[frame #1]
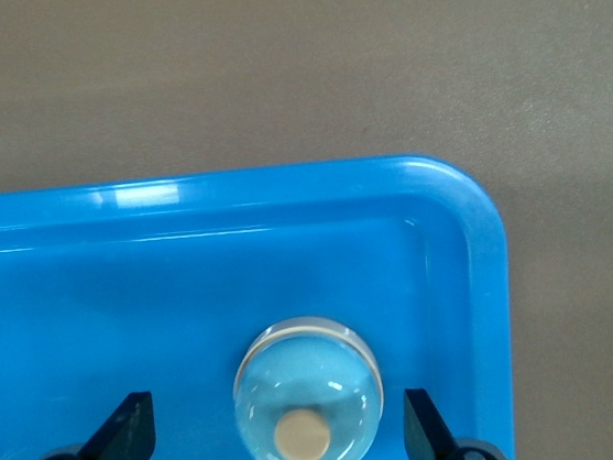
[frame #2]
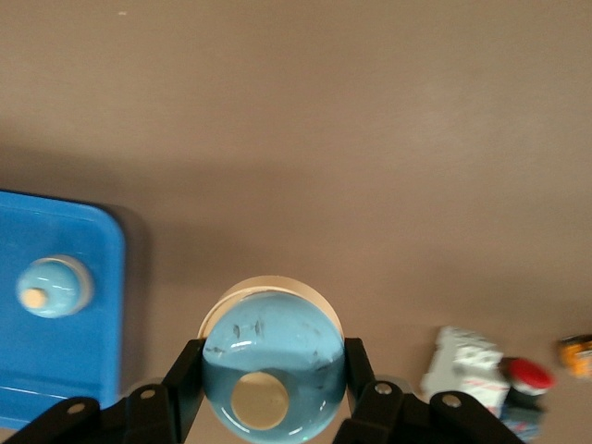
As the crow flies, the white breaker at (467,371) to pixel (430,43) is 12 inches.
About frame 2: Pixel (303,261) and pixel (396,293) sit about 4 inches from each other.
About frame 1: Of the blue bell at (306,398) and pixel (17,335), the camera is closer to the blue bell at (306,398).
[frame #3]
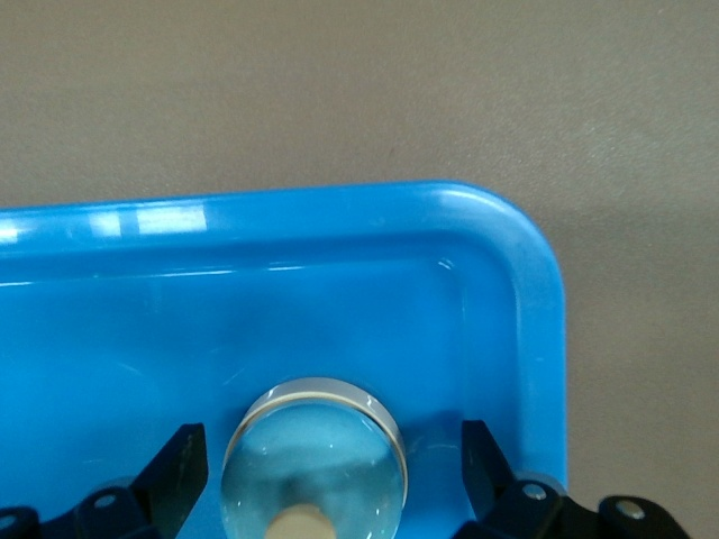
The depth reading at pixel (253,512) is 5 inches.
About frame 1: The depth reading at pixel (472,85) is 7 inches.
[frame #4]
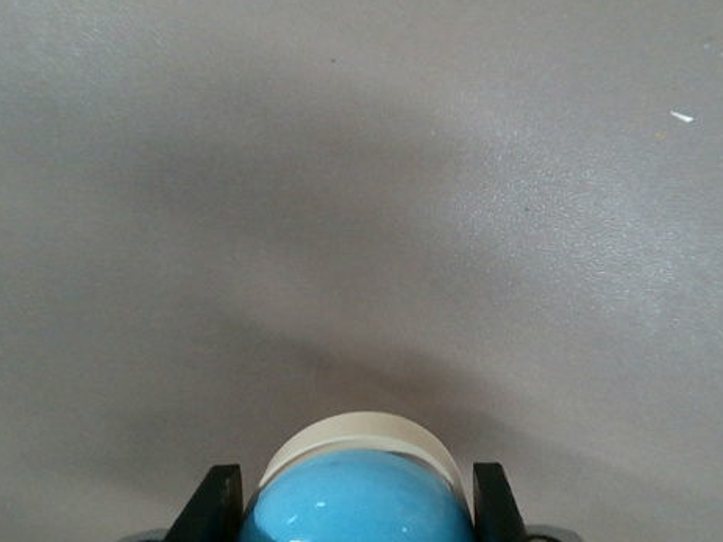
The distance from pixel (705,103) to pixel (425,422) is 5 inches.
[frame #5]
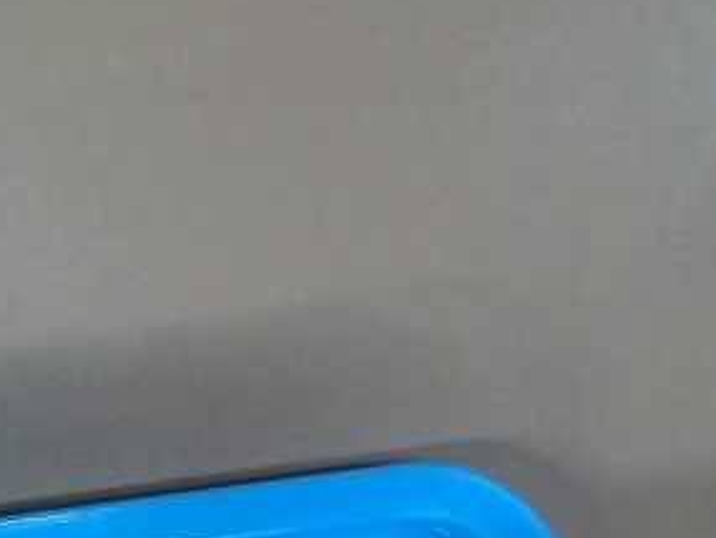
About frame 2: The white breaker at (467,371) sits 12 inches from the camera.
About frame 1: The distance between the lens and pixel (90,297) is 8 inches.
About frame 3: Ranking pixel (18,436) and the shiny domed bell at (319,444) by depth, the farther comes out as pixel (18,436).
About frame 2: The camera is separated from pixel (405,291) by 14 inches.
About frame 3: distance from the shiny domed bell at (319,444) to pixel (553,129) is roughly 5 inches
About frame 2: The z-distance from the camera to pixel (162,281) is 15 inches.
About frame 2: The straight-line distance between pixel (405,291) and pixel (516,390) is 6 inches.
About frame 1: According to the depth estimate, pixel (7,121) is 8 inches from the camera.
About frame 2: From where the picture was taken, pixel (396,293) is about 14 inches away.
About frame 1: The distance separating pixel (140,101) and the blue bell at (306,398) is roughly 6 inches.
